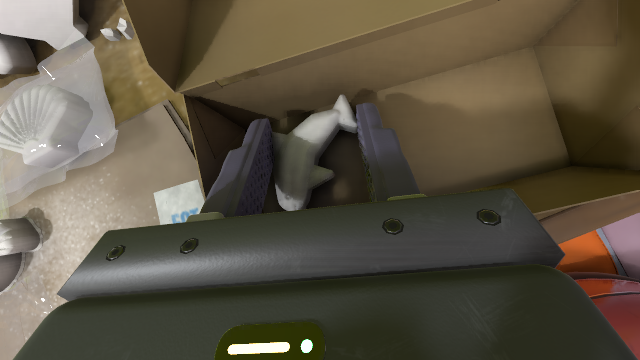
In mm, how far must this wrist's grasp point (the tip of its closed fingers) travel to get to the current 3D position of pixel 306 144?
16

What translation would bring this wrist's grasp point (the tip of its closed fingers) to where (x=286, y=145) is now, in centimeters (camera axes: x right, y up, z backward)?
(-1.5, -1.2, 0.9)

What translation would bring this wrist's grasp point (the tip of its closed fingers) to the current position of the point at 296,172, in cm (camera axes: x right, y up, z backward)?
(-0.9, -2.6, 1.0)

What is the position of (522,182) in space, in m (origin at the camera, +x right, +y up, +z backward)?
(0.111, -0.001, -0.144)

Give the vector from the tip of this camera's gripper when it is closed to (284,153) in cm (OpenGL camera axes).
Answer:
(-1.6, -1.6, 0.9)

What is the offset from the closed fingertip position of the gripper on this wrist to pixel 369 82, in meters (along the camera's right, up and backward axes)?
(0.032, 0.027, -0.004)

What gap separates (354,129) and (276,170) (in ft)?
0.161

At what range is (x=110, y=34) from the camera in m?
0.184

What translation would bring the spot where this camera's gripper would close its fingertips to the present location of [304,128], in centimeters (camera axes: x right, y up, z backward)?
(-0.5, -0.3, 1.0)

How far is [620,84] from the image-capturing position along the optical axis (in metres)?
0.119

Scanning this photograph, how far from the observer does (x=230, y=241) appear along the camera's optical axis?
0.065 m

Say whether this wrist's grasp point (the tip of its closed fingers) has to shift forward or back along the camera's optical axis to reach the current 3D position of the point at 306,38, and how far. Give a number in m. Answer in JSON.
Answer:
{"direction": "back", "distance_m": 0.023}

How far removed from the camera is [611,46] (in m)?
0.119

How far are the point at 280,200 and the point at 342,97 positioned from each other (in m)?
0.065

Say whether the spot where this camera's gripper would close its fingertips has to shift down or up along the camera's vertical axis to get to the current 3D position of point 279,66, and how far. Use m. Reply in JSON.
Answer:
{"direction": "up", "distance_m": 0.025}

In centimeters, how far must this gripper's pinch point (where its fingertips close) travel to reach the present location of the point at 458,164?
8.8

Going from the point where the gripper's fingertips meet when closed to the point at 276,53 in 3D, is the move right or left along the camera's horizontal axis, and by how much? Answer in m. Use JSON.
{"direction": "left", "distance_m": 0.018}

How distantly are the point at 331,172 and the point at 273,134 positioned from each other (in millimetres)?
39

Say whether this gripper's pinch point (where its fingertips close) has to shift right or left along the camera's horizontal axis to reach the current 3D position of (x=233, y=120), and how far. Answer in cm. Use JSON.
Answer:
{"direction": "left", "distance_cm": 5.0}

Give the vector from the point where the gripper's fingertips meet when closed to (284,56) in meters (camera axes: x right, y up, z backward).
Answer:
(-0.014, 0.028, 0.027)
